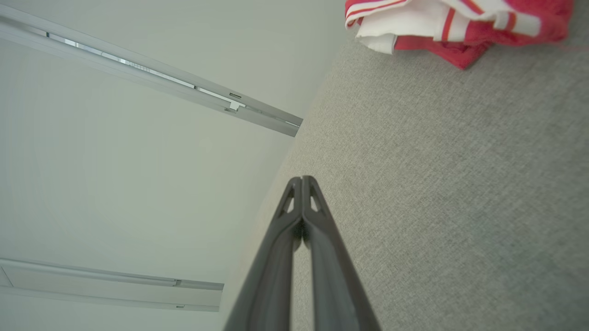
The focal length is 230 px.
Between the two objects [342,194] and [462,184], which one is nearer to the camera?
[462,184]

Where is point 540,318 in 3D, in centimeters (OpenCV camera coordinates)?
(10.8, 6.7, 9.1)

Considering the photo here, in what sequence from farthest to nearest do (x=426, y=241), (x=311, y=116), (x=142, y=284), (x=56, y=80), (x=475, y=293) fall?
(x=142, y=284)
(x=56, y=80)
(x=311, y=116)
(x=426, y=241)
(x=475, y=293)

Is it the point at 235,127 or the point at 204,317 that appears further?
the point at 204,317

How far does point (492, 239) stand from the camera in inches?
4.51

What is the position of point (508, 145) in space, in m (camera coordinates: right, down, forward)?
(0.116, -0.011, 0.118)

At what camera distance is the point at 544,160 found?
10.3 cm

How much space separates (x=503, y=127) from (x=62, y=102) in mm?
895

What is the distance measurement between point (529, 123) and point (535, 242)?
0.060m

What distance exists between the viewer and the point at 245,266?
47.1 cm

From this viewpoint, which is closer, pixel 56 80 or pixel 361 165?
pixel 361 165

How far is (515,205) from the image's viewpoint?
0.109 m

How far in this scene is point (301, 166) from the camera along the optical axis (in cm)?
34.6

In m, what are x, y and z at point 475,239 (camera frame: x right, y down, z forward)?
(0.100, 0.041, 0.121)

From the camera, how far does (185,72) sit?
1.970 ft

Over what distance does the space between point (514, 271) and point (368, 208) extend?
10.0 centimetres

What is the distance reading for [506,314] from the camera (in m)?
0.102

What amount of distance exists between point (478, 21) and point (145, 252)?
120.7 cm

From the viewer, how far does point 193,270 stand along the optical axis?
1.076 meters

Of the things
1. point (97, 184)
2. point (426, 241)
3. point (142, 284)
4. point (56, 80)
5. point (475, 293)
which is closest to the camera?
point (475, 293)

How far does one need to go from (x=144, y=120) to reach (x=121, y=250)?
636 millimetres

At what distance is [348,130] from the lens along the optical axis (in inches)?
9.93

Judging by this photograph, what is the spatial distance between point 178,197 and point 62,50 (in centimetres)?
52.3
